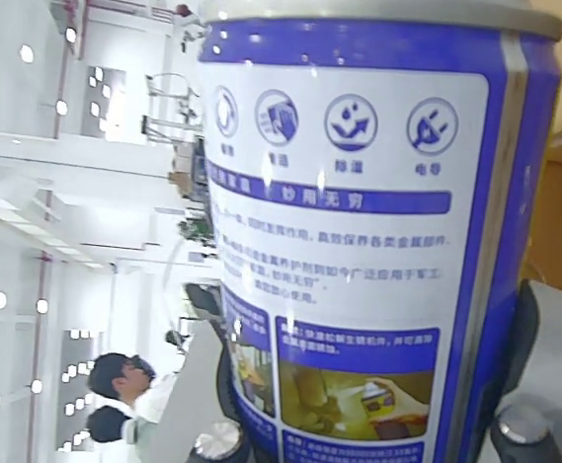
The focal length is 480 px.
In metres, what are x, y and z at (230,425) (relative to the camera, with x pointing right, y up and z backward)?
(-0.011, -0.038, -0.091)

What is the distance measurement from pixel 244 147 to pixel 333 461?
5.9 centimetres

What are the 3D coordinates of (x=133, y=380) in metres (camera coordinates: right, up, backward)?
(-0.703, -0.706, -2.290)

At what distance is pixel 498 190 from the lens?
7.0cm

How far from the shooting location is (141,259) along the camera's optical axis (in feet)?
24.597

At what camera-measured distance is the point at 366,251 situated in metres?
0.071

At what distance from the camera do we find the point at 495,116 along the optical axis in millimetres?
65

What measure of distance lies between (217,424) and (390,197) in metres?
0.057

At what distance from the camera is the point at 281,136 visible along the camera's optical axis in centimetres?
7.1

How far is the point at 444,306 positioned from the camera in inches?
2.88

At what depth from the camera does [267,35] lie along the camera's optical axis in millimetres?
70

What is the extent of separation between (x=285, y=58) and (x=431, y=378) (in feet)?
0.181

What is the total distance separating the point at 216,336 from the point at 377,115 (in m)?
0.071

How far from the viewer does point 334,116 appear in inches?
2.63

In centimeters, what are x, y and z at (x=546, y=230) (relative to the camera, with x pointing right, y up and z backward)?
(22.0, 0.5, -37.2)

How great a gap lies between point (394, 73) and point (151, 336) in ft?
25.075

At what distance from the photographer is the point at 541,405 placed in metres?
0.073

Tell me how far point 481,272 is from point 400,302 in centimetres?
1.5
